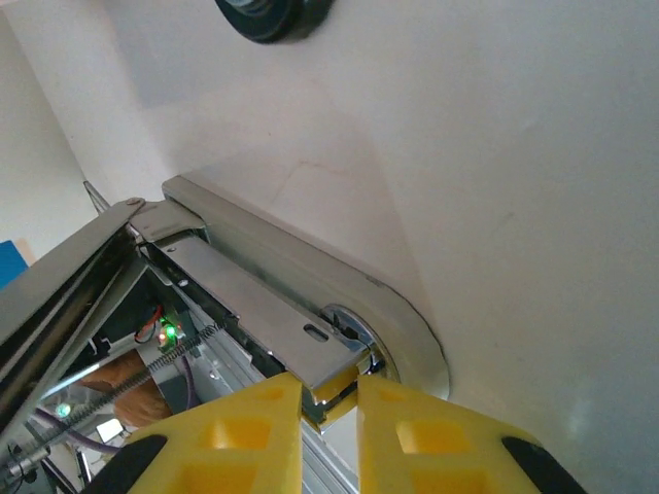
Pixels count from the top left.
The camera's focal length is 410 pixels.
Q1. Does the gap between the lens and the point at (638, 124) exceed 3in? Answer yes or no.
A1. no

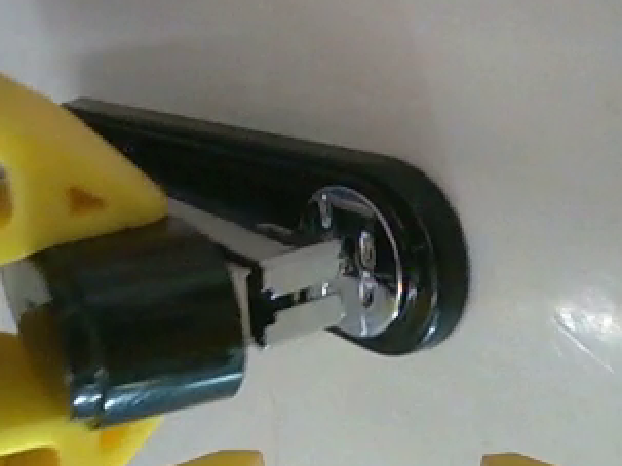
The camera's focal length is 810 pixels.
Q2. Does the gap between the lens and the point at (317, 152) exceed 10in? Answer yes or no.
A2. no

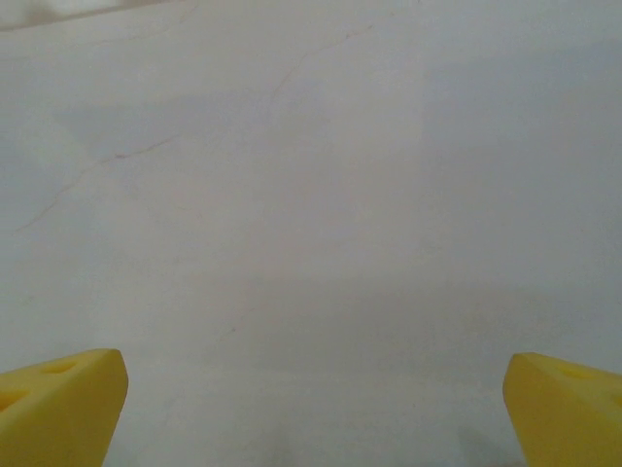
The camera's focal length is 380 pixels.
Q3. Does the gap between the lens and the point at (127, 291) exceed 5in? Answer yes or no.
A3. yes

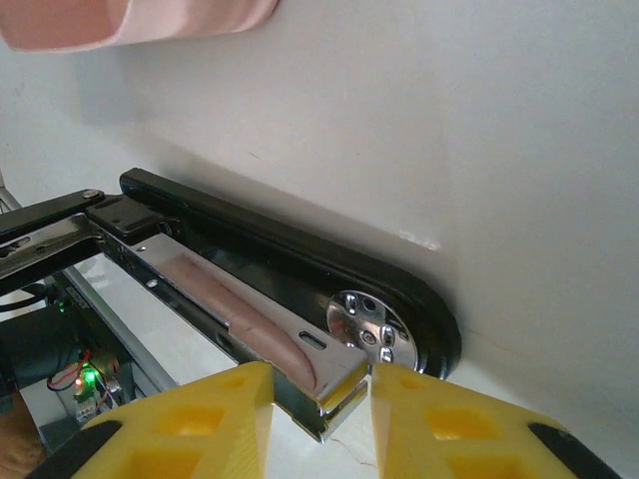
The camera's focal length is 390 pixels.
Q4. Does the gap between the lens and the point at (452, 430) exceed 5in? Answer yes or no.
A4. no

